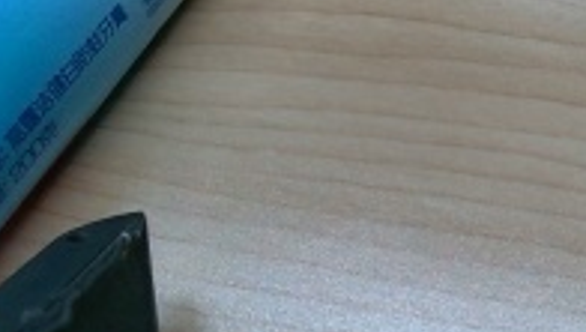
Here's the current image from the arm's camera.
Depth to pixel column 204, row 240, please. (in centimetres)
11.6 cm
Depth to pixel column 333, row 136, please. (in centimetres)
12.4 cm
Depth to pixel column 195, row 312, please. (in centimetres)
11.0 cm
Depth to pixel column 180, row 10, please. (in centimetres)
14.4 cm
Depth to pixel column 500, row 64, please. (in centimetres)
12.8 cm
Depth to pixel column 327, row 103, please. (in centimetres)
12.8 cm
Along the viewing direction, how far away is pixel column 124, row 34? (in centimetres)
12.0 cm
